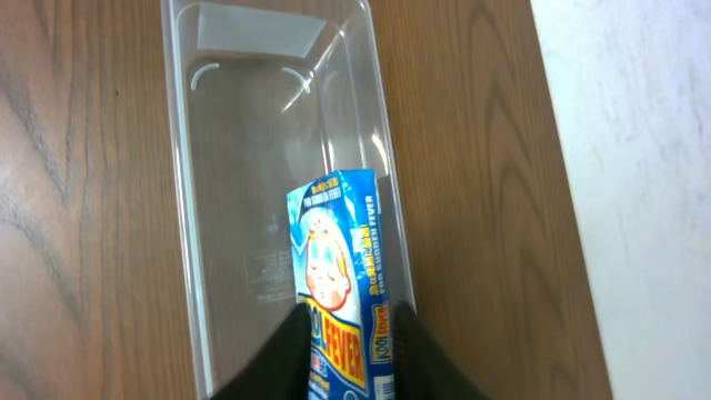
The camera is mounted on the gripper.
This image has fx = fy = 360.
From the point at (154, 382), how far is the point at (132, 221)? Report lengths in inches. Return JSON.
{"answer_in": 4.5}
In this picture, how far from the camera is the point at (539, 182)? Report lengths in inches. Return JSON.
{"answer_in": 17.7}
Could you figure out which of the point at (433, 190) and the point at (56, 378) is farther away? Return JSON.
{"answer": "point at (433, 190)"}
